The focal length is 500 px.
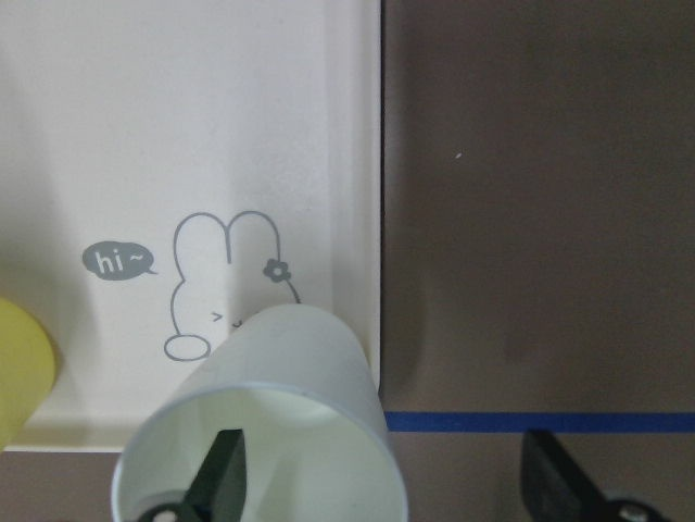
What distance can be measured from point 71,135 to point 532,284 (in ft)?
0.607

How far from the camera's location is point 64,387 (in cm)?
21.7

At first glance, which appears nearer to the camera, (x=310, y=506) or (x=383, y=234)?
(x=310, y=506)

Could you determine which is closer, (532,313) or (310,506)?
(310,506)

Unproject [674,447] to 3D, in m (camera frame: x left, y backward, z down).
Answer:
(-0.142, -0.220, 0.081)

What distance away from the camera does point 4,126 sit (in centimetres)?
18.6

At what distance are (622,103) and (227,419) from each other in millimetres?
194

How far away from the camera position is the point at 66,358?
8.37 inches

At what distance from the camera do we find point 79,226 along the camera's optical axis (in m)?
0.197

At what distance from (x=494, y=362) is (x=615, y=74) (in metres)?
0.118

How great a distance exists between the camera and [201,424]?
18.3cm

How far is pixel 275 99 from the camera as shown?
0.181m

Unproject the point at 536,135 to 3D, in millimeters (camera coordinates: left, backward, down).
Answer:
(-68, -184, -47)

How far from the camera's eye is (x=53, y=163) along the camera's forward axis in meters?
0.190

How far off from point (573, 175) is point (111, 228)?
0.584 feet

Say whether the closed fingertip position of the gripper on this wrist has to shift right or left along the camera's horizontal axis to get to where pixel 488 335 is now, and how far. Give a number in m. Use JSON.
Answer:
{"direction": "right", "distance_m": 0.044}

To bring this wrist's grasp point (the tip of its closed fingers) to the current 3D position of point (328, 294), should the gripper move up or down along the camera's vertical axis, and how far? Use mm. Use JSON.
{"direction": "up", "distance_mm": 45}

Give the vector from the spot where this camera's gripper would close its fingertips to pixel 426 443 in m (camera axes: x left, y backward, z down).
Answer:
(-0.021, -0.062, 0.022)

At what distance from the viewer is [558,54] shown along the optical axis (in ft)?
0.578

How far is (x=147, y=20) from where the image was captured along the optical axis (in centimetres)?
17.5

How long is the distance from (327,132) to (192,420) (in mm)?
113

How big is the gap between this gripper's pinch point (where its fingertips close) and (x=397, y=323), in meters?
0.057

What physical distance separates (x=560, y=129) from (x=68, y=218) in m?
0.189

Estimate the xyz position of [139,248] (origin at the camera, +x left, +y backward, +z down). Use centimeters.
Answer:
(8.3, -19.9, -0.6)
